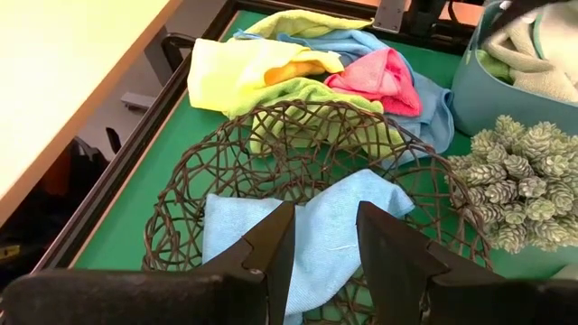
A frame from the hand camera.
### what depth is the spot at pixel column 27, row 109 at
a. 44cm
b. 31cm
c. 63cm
a

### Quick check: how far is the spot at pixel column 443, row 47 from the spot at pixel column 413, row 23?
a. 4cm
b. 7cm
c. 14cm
b

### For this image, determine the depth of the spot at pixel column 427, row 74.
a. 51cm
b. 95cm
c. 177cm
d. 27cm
a

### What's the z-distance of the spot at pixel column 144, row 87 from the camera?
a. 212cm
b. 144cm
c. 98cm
b

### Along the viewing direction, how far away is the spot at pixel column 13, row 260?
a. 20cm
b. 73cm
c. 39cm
b

